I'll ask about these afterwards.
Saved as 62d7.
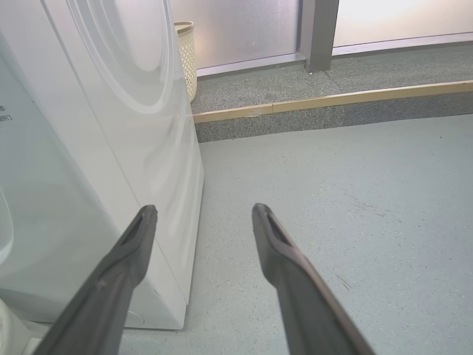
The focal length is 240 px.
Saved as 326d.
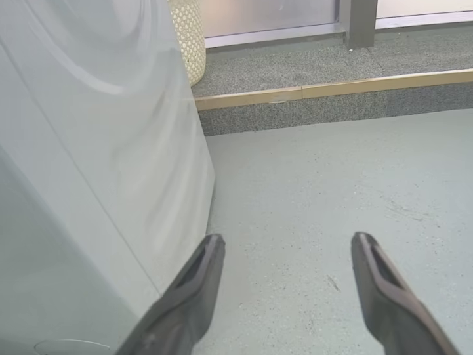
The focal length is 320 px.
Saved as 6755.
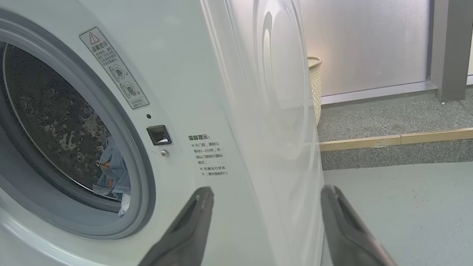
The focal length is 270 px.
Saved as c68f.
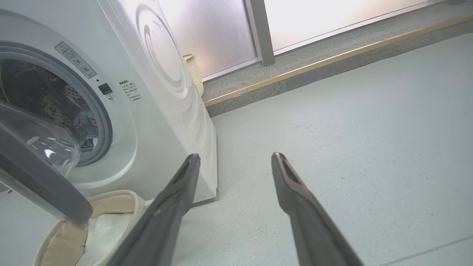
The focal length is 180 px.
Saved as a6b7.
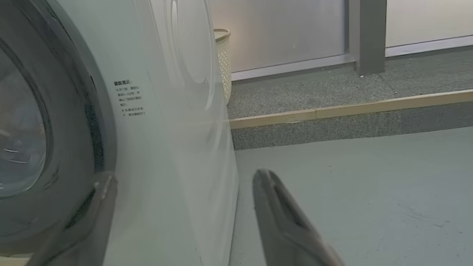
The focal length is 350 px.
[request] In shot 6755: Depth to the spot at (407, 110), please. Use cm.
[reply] About 100.0 centimeters from the camera.
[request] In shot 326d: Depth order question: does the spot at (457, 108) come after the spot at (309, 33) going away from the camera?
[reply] no
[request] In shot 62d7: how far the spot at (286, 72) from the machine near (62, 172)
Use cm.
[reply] About 104.8 centimeters apart.
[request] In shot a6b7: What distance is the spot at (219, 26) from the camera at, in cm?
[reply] It's roughly 135.8 centimeters from the lens.
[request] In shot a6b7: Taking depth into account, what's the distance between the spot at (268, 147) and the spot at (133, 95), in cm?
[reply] Around 84.3 centimeters.
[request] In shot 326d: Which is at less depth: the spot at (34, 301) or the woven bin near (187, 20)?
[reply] The spot at (34, 301) sits closer.
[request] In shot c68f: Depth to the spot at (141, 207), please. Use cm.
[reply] About 50.9 centimeters from the camera.
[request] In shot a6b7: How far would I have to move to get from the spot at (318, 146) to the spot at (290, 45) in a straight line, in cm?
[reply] They're about 44.2 centimeters apart.
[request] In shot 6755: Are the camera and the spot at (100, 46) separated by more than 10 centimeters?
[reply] yes
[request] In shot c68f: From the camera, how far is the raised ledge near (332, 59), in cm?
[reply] Roughly 112.1 centimeters.
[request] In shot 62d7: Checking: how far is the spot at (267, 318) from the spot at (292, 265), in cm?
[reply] Approximately 45.3 centimeters.
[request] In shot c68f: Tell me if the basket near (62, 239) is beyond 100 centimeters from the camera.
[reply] no
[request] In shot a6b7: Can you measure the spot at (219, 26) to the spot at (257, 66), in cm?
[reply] My estimate is 22.3 centimeters.
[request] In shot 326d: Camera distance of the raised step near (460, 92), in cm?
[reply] 87.4 centimeters.
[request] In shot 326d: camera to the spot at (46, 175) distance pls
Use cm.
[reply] The camera is 26.7 centimeters from the spot at (46, 175).
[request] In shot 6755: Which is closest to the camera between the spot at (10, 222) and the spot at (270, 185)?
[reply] It looks like the spot at (270, 185) is nearer.
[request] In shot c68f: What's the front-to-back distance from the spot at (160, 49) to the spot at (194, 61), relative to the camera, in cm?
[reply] Roughly 55.0 centimeters.
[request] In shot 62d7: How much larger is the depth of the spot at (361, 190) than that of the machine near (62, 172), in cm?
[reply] Looks like 52.9 centimeters.
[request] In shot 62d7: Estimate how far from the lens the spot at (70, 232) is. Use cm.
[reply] 22.3 centimeters, roughly.
